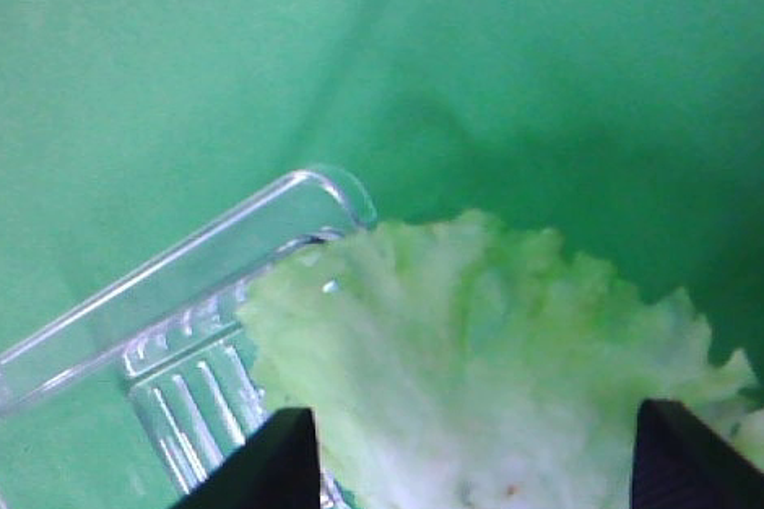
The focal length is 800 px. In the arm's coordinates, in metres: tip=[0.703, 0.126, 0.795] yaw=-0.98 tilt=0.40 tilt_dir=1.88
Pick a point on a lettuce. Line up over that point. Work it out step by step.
Lettuce: at (507, 435)
Going straight down, the gripper lands at: (493, 433)
Offset right in the image ≈ 0.002 m
Offset up in the image ≈ 0.000 m
Image right, in the arm's axes = (cos(yaw), sin(yaw)) = (cos(-0.98), sin(-0.98)) = (0.557, -0.830)
Image up, in the arm's axes = (-sin(yaw), cos(yaw)) = (0.830, 0.557)
Move = offset right × image right + offset up × image up = 0.002 × (0.557, -0.830) + 0.000 × (0.830, 0.557) = (0.001, -0.002) m
New position = tip + move = (0.703, 0.126) + (0.001, -0.002) = (0.704, 0.124) m
Distance to move = √(0.001² + (-0.002)²) = 0.002 m
Lined up before the move (within 0.02 m)? 0.002 < 0.02, so yes
